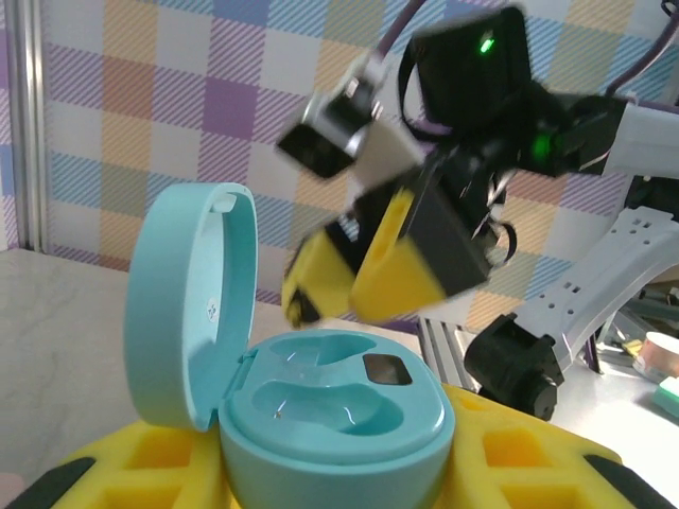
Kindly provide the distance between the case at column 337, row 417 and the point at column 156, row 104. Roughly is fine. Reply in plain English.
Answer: I get 30 inches.
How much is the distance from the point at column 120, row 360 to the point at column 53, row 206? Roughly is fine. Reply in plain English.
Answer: About 17 inches, straight-line.
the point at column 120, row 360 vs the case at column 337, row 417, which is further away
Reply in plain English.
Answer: I'd go with the point at column 120, row 360.
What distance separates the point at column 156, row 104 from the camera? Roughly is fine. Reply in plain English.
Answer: Around 27 inches.
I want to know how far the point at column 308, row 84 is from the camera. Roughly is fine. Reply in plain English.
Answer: Its depth is about 26 inches.
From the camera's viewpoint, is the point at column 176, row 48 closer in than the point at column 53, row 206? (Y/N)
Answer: Y
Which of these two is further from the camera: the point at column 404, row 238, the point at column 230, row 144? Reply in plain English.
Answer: The point at column 230, row 144 is deeper.
